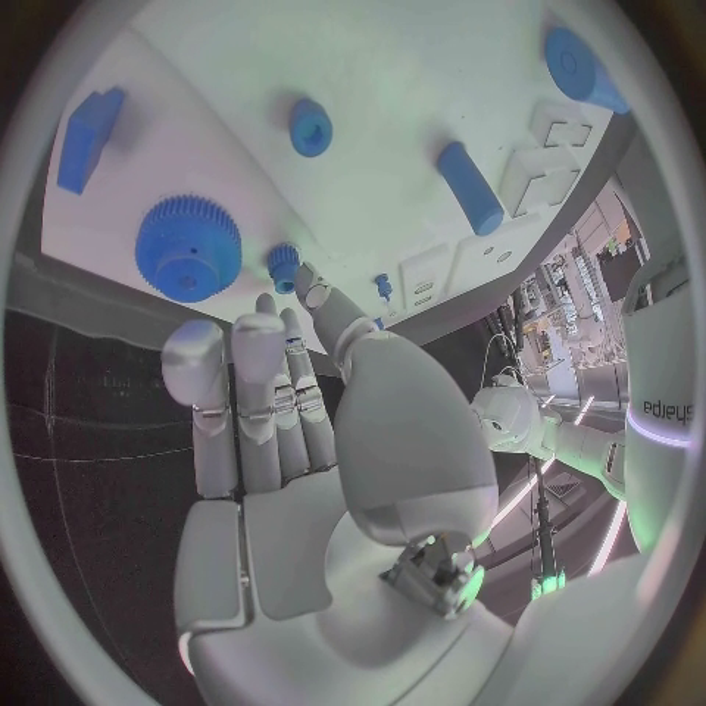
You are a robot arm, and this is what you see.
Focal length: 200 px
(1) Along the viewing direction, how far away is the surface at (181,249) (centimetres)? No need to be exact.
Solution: From where the picture was taken, the surface at (181,249) is about 7 cm away.
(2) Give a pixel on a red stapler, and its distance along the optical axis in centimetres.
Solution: I'd need a view that shows the red stapler, and this one doesn't.
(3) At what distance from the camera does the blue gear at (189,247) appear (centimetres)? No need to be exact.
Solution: The blue gear at (189,247) appears at a camera distance of 7 cm.
